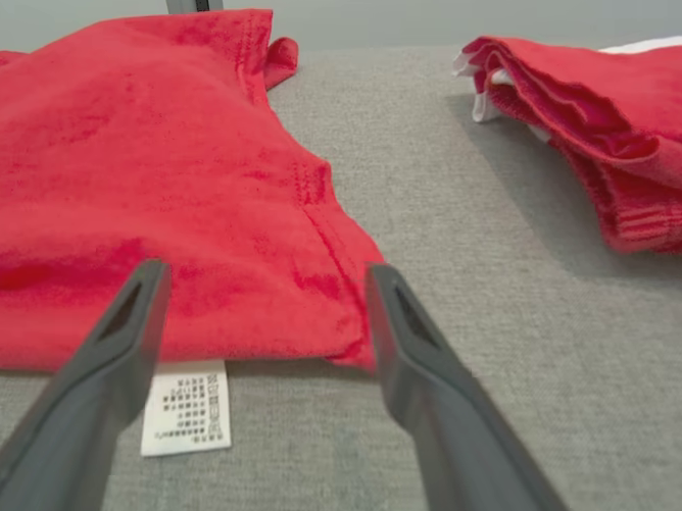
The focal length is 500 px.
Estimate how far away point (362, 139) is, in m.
0.25
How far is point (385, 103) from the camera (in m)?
0.28
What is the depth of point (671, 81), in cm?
18.9
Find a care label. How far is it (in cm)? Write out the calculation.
Location: (187, 406)
Opposite edges: (180, 363), (186, 452)
Size in the image = √((186 - 180)² + (452 - 363)²) = 89 px
Actual size ≈ 2.7 cm
Depth = focal length · actual size / size in the image = 500 · 2.7 / 89 = 15.2 cm
